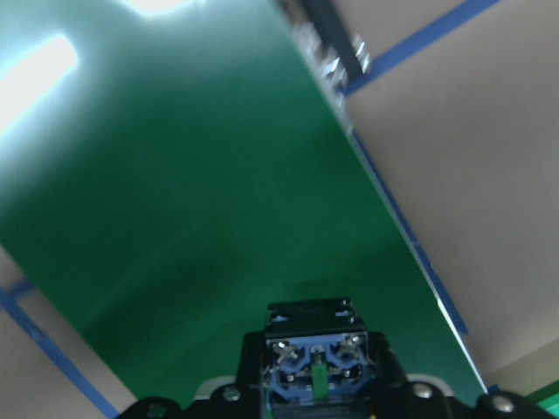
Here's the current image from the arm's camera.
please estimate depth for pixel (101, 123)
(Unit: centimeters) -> Depth: 16.0cm.
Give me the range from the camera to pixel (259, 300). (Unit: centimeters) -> I'd say 18.6cm.
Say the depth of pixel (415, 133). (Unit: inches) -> 9.4in or so.
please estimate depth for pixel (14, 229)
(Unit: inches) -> That's 6.7in.
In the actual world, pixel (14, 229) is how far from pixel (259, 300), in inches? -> Roughly 4.3in.
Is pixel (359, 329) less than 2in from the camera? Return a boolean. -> false
